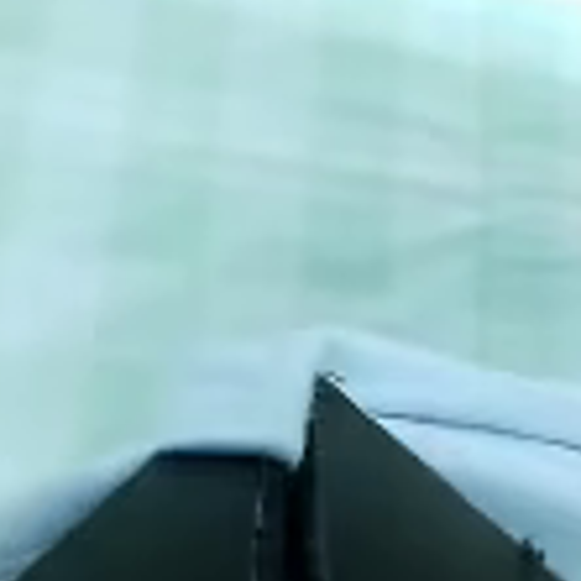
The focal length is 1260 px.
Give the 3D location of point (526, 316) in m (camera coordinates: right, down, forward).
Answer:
(0.097, 0.011, 0.519)

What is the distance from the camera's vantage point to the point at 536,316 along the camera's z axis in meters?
0.521

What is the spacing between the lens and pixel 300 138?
513 mm

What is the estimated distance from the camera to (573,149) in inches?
21.61

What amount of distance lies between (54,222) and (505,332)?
0.610 ft

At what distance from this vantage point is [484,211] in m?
0.527

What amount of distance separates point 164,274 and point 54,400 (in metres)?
0.063

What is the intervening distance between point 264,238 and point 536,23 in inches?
6.74

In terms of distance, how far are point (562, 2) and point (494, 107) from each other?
69 millimetres

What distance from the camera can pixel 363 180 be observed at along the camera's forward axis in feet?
1.690

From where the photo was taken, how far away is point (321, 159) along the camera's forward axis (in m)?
0.513

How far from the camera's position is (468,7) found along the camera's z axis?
1.819ft

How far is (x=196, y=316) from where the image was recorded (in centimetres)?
47.8

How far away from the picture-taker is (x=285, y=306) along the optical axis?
490mm

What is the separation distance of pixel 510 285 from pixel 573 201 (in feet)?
0.170

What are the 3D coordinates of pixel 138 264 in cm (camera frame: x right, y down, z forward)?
(-5.7, -1.0, 47.8)

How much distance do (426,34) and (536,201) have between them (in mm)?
87

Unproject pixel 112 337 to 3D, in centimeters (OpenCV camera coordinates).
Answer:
(-6.6, 1.7, 46.7)
